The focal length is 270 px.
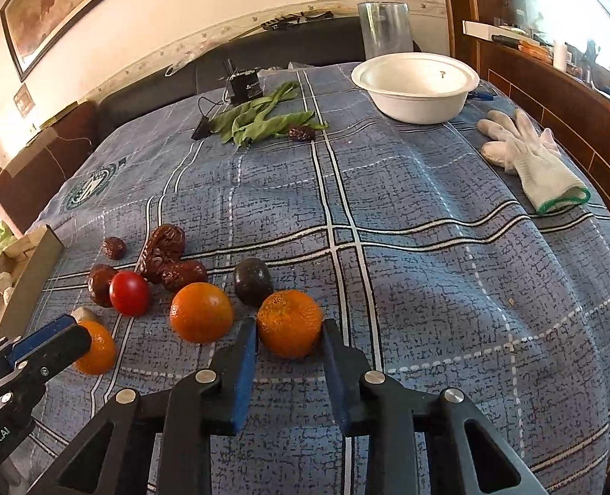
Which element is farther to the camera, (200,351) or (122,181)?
(122,181)

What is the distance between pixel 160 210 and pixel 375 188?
178 millimetres

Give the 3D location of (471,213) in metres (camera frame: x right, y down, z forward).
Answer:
(0.114, -0.024, 0.156)

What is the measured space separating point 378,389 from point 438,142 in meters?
0.231

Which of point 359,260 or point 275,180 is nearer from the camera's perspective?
point 359,260

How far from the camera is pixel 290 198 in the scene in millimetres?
192

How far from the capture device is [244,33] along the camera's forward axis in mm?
1009

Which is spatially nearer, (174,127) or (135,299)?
(135,299)

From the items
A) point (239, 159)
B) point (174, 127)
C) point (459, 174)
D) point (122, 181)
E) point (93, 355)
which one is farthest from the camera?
point (174, 127)

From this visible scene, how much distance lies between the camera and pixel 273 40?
0.941m

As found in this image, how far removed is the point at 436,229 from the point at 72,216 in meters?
0.387

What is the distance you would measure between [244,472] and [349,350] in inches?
2.87

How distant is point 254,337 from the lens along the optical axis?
0.105 meters

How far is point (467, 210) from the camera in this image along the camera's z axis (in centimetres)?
15.8

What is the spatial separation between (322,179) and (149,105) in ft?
4.708

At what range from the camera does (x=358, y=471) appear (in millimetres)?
79

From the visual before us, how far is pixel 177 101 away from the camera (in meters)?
1.107

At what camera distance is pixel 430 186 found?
176 millimetres

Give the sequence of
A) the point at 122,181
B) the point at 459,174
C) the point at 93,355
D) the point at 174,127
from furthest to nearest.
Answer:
the point at 174,127 → the point at 122,181 → the point at 459,174 → the point at 93,355

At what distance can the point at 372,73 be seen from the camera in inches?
10.72

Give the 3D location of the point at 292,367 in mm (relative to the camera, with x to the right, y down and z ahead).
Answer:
(-5, 57, 118)

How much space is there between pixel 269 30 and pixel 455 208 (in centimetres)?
130.6

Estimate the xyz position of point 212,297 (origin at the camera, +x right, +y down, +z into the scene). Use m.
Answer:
(-0.045, 0.024, 0.122)
